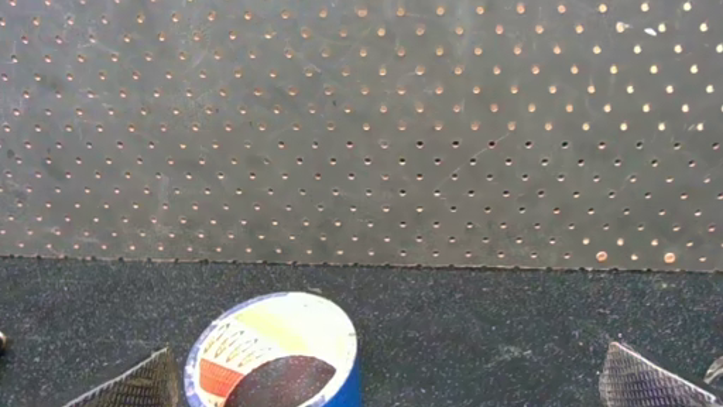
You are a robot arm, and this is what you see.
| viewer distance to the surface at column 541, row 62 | 29.4 cm |
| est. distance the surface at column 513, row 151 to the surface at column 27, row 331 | 37.1 cm |
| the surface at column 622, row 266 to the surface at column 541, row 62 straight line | 17.3 cm |
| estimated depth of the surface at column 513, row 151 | 32.2 cm |
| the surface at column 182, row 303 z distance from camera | 36.0 cm |
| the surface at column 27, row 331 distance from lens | 34.4 cm |
